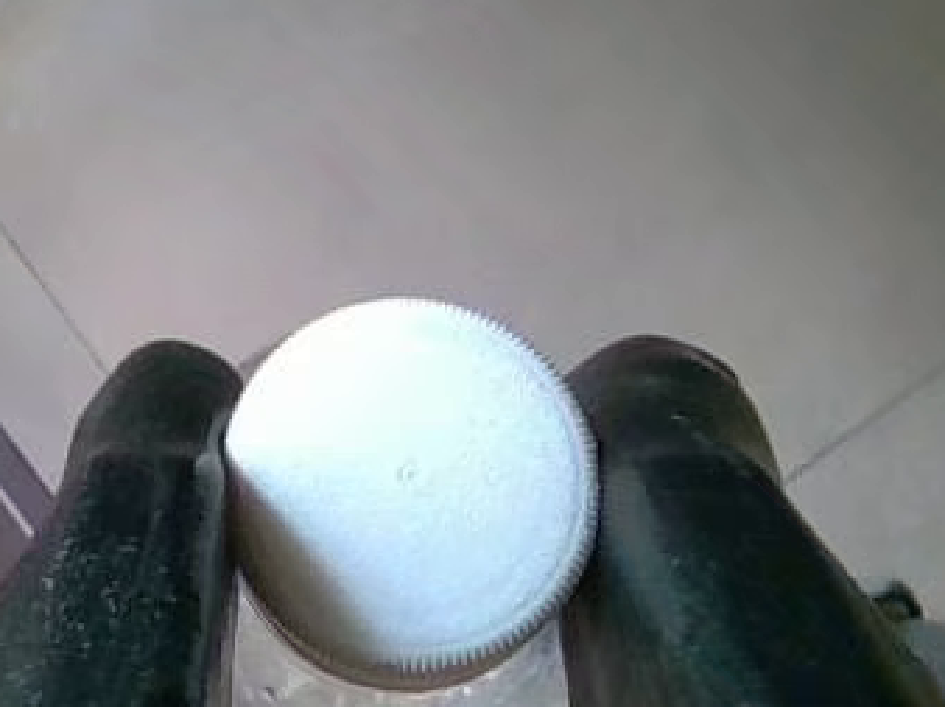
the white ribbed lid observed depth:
0.08 metres
